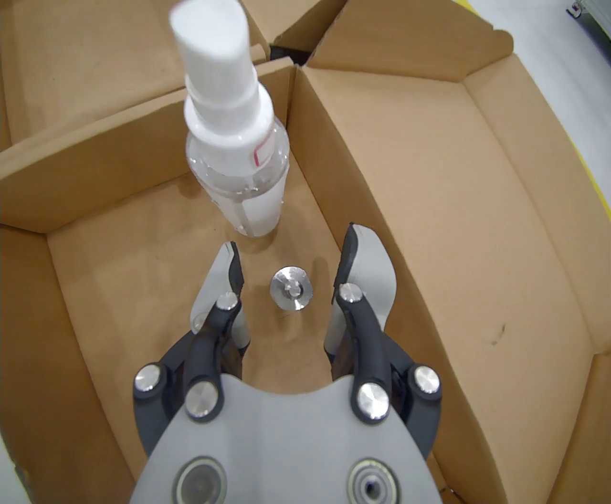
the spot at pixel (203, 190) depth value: 7.2in
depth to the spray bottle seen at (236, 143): 2.7in
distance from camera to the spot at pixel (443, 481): 6.5in
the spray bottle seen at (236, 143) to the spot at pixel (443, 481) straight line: 11.1in
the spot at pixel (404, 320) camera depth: 5.6in
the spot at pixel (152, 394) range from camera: 2.5in
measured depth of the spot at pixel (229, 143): 2.7in
